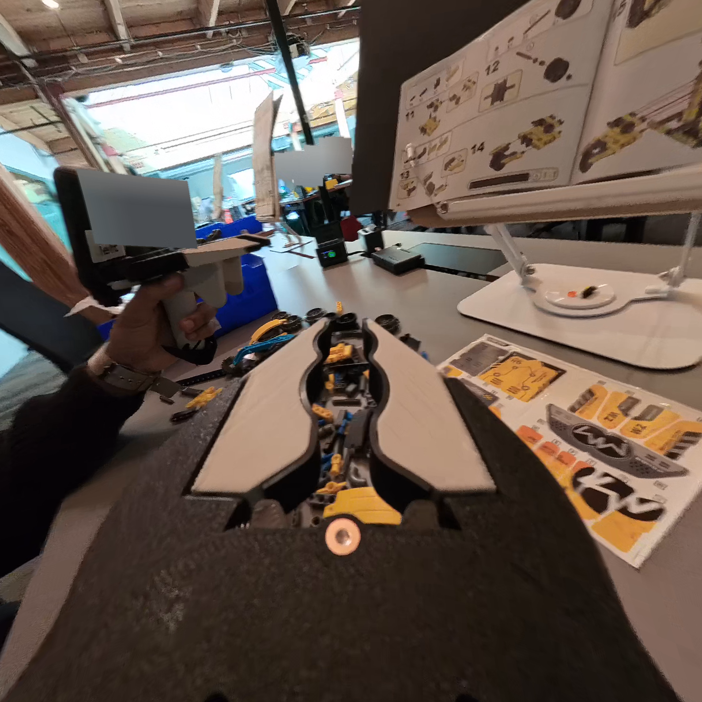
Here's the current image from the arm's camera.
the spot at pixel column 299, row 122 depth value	147.4 cm
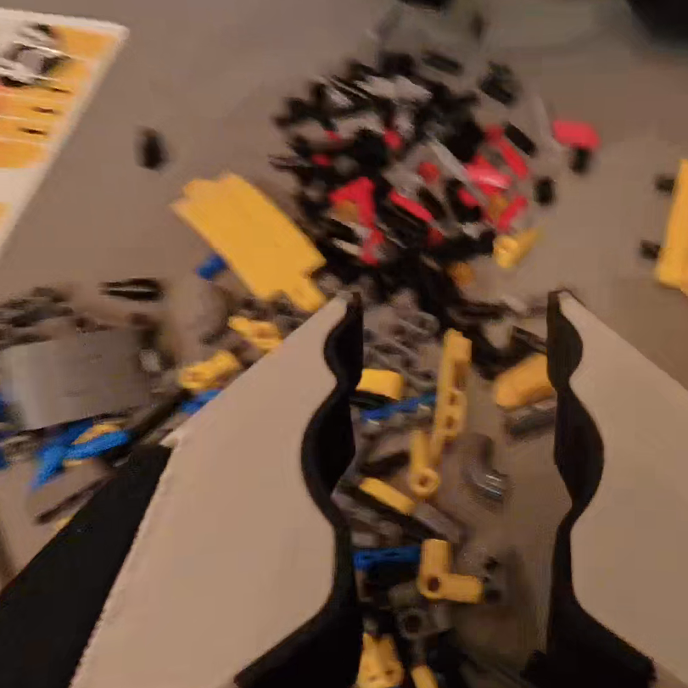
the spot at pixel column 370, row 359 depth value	21.9 cm
